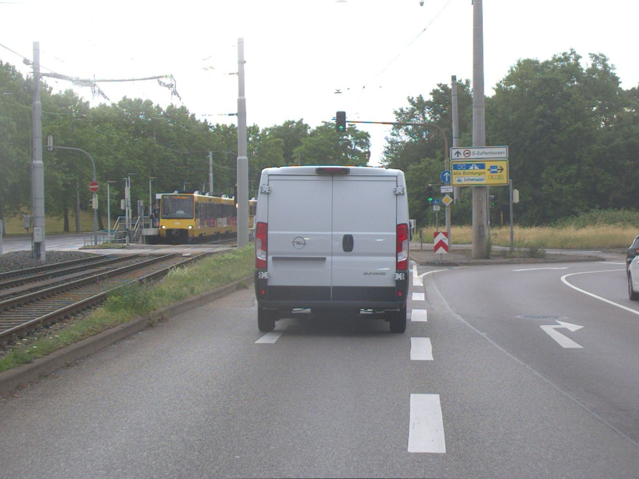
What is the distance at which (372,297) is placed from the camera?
17210 millimetres

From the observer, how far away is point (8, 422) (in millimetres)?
10201

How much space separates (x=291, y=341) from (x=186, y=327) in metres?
2.67

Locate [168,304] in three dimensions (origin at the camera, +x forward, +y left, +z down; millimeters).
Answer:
(21595, 2380, 1018)

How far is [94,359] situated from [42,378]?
227 cm

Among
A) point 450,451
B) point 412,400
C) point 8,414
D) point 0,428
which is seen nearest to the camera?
point 450,451

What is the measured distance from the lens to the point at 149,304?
64.1 ft

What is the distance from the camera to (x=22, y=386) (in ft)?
38.7

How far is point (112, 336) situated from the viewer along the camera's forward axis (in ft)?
53.5

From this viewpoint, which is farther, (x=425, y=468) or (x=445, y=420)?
(x=445, y=420)

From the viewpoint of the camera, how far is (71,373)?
44.9 feet

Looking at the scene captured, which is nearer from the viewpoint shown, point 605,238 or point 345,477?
point 345,477

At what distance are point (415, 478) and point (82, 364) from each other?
263 inches

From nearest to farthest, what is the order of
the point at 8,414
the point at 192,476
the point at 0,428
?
the point at 192,476 < the point at 0,428 < the point at 8,414

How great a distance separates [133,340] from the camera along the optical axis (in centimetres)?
1728

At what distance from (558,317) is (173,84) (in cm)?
3065

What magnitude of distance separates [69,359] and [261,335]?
502cm

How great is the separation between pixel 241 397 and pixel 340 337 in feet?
21.2

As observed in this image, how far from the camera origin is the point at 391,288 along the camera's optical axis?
17163 millimetres

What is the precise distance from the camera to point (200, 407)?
11.1 metres

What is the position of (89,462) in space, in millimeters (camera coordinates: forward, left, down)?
(8633, 1448, 1396)

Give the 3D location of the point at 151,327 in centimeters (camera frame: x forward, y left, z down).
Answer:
(1843, 226, 117)

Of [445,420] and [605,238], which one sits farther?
[605,238]
